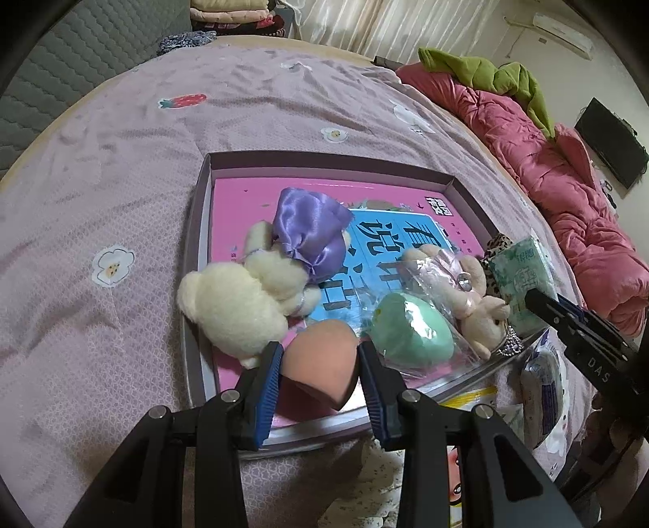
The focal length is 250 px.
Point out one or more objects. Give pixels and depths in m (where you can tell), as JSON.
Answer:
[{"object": "purple satin dress", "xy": [308, 227], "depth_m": 0.123}, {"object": "shallow mauve cardboard box", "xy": [456, 185], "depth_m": 0.277}, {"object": "clear bag", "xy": [410, 329]}, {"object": "lilac sheet", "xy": [122, 195], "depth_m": 0.157}, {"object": "peach-coloured teardrop makeup sponge", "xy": [325, 358], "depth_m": 0.103}]

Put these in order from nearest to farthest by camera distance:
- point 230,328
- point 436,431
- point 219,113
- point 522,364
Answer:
point 436,431, point 230,328, point 522,364, point 219,113

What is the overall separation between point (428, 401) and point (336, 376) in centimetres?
4.1

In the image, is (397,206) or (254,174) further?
(397,206)

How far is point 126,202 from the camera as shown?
0.511 feet

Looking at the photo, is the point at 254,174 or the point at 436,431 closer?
the point at 436,431

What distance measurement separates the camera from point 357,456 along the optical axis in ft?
0.358

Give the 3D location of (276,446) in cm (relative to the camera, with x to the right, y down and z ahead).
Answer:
(-2.0, 7.1, 9.1)

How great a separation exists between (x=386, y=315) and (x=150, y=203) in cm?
19.9

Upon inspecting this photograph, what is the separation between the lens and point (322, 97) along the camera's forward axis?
0.343 metres

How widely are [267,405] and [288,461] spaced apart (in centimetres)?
5.0

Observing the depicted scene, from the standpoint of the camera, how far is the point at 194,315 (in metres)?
0.106

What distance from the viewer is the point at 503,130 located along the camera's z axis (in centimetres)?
54.9

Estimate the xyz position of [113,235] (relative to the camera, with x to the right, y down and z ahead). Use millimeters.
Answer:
(-159, -37, 138)

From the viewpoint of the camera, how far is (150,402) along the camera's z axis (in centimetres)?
10.3

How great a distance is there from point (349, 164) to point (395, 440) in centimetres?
24.3

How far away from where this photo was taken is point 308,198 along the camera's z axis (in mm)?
126

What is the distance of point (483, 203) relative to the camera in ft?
1.035
